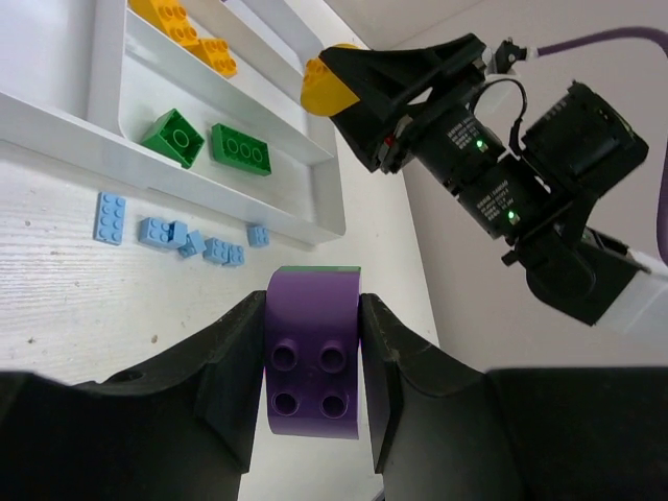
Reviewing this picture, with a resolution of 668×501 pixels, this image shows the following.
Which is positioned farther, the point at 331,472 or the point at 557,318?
the point at 557,318

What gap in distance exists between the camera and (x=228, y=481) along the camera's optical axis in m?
0.088

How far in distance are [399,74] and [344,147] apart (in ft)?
0.882

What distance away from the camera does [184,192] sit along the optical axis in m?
0.297

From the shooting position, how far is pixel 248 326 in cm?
11.1

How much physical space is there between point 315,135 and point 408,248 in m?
0.299

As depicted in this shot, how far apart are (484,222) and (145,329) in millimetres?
266

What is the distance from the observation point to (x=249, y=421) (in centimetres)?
10.9

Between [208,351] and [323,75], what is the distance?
0.300 m

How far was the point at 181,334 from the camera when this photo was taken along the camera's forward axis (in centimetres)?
28.2

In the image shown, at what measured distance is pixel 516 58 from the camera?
360 millimetres

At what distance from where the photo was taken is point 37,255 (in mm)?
217

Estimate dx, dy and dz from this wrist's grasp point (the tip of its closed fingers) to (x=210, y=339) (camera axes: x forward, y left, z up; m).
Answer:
(-0.052, 0.024, -0.004)

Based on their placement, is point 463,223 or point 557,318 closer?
point 557,318

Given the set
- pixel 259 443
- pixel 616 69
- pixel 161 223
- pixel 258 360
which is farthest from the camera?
pixel 616 69

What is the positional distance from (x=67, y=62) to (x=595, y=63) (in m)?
0.745

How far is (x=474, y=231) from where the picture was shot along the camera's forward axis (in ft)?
2.461

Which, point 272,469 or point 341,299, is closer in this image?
point 341,299

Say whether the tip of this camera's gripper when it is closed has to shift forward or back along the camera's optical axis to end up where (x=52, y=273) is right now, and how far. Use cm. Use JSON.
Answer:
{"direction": "forward", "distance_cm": 7.2}

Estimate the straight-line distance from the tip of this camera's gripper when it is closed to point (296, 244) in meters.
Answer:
0.280

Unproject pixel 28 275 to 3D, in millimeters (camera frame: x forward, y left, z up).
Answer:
(212, 161, -10)

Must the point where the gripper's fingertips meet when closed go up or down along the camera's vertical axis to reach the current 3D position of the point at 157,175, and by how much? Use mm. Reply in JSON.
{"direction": "up", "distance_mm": 69}

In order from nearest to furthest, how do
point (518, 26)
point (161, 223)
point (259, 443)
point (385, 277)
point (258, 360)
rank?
point (258, 360)
point (161, 223)
point (259, 443)
point (385, 277)
point (518, 26)

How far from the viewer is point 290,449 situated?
348 millimetres

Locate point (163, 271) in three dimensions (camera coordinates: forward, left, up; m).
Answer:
(0.282, 0.120, -0.011)

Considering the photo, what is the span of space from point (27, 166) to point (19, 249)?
0.048m

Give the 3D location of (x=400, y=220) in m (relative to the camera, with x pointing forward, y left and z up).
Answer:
(0.711, -0.112, 0.062)
